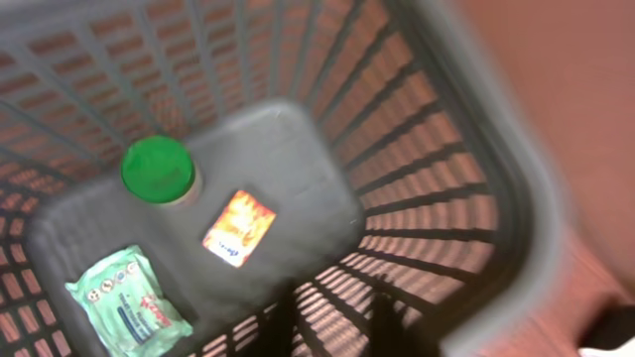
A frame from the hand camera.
What's the distance between the point at (x=583, y=195) and the point at (x=213, y=260)? Give it in meters. Tell me briefly. Answer: Close to 0.563 metres.
Looking at this photo, what's the depth of the point at (x=583, y=195)? Give it in meters. Tell me briefly. Answer: Depth: 0.504 metres.
What's the depth of the point at (x=586, y=291) in this frame? Give it in meters. Tell me briefly. Answer: Close to 0.519 metres.
Can you tell how much farther the camera is from the point at (x=72, y=142) than from the point at (x=507, y=232)? Give it in meters. Tell me briefly. Answer: Roughly 0.095 metres farther from the camera.
What's the range from the camera to the point at (x=213, y=260)? Give it in meters. Tell me briefly. Answer: Close to 0.391 metres.
How far from the camera would you say the point at (x=225, y=66) is? Give it in meters. Tell me briefly. Answer: Depth: 0.318 metres.
